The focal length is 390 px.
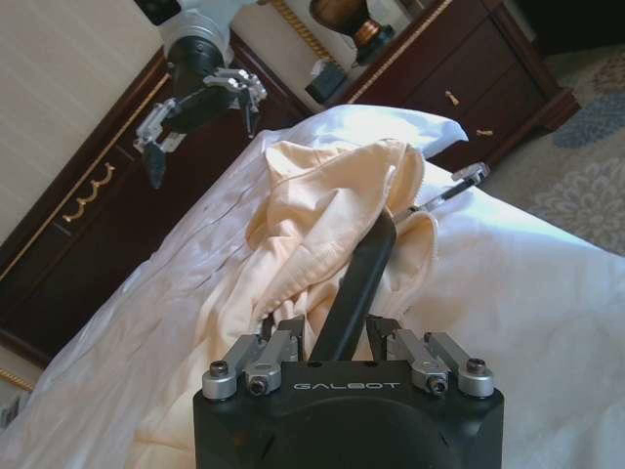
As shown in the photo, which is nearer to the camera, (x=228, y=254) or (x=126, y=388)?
(x=126, y=388)

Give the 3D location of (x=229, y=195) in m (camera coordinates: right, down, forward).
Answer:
(-0.211, -0.108, 0.952)

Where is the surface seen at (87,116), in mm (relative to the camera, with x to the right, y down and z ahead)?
(-995, -539, 1671)

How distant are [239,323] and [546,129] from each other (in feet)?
4.787

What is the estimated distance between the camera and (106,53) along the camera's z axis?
159.4 centimetres

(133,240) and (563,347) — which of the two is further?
(133,240)

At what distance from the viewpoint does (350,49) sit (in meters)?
1.634

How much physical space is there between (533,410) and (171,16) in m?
0.513

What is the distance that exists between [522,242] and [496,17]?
124.5cm

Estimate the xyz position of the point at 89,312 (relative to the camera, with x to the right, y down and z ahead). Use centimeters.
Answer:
(-114.8, 36.9, 194.8)

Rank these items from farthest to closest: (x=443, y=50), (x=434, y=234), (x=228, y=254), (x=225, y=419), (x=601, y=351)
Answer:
(x=443, y=50) → (x=228, y=254) → (x=434, y=234) → (x=601, y=351) → (x=225, y=419)

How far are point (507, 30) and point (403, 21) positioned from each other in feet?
1.195

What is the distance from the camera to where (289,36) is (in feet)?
5.305

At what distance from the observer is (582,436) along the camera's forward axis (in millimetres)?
139

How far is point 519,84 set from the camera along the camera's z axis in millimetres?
1289

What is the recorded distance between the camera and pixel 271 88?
1.658 m

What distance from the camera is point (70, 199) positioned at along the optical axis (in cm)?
174.3

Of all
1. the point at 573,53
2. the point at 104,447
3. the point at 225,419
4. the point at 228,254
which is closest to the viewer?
the point at 225,419

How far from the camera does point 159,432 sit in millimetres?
245

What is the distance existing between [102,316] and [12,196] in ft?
2.439

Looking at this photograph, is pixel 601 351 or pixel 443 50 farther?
pixel 443 50

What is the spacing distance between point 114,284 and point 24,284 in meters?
0.421

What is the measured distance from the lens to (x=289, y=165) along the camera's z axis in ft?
1.410
